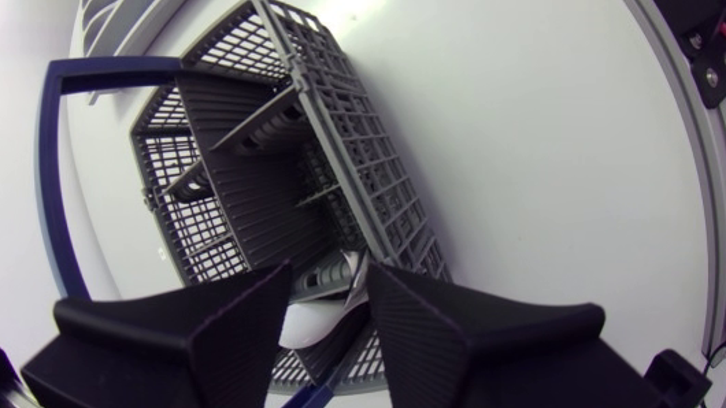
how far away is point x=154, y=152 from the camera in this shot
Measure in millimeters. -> Its depth is about 198 mm.
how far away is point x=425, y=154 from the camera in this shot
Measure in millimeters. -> Its depth is about 232 mm.
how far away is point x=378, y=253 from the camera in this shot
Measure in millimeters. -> Its depth is about 132 mm.
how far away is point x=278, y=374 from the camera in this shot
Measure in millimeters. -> Its depth is about 197 mm.
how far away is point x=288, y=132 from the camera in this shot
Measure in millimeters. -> Its depth is about 182 mm.
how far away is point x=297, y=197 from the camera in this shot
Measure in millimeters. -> Its depth is about 220 mm.
